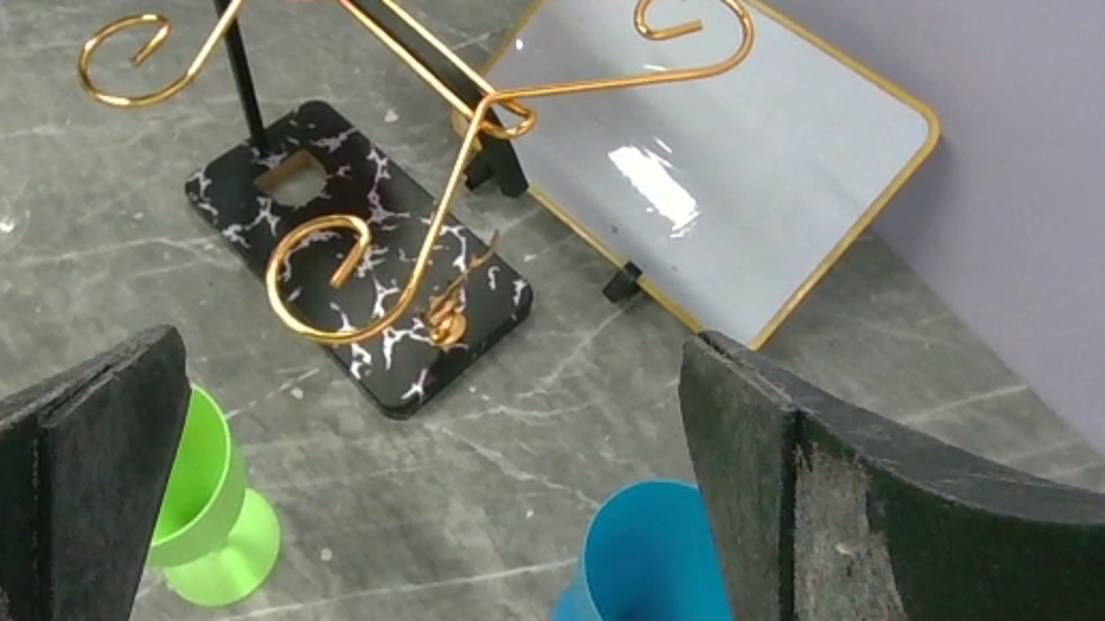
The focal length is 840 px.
- Is the gold-rimmed white tray at (732, 184)'s width under 10 cm?
- no
- Report the longest visible dimension of the gold-rimmed white tray at (732, 184). Reply in plain English.
- It's 29.6 cm long.
- Depth to the gold-rimmed white tray at (732, 184), please. Reply in plain English.
- Looks like 59.0 cm.
